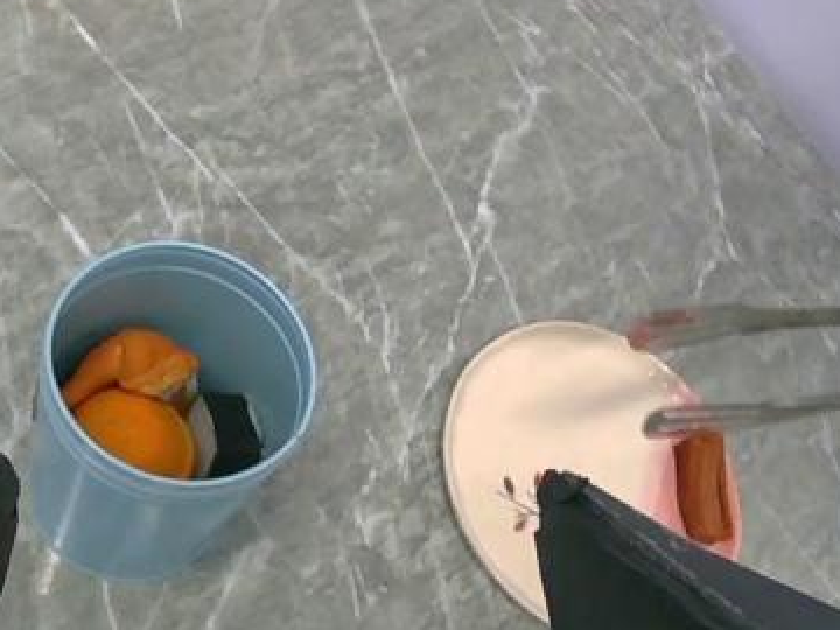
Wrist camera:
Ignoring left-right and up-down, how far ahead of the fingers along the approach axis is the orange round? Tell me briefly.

Looks like 14.9 cm.

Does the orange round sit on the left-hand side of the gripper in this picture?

Yes

